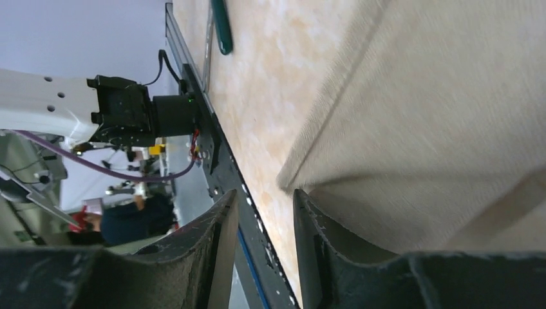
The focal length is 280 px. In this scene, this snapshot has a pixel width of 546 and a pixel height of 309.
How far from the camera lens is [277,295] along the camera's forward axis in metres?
0.270

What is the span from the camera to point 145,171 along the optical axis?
3059mm

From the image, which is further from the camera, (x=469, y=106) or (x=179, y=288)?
(x=469, y=106)

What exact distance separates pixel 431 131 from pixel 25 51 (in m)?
0.732

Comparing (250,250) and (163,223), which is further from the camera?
(163,223)

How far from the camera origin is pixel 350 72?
146mm

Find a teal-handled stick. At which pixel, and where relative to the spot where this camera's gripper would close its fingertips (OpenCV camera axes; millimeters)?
(221, 26), offset (-49, -154, 137)

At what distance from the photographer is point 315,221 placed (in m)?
0.098

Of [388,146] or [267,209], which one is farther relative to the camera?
[267,209]

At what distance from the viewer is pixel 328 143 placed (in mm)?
170

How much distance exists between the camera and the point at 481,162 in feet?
0.313

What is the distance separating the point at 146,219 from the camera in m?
2.730

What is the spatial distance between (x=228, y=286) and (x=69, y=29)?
66.1 centimetres

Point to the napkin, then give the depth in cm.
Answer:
[451, 116], 10.3 cm

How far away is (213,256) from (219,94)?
0.295 meters

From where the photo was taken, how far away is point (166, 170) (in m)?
0.941

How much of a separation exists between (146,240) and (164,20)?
8.842ft

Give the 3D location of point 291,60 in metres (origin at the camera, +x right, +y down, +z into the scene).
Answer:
(0.013, -0.066, 0.193)

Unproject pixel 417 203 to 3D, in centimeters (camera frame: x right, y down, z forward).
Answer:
(6.3, 2.1, 12.1)
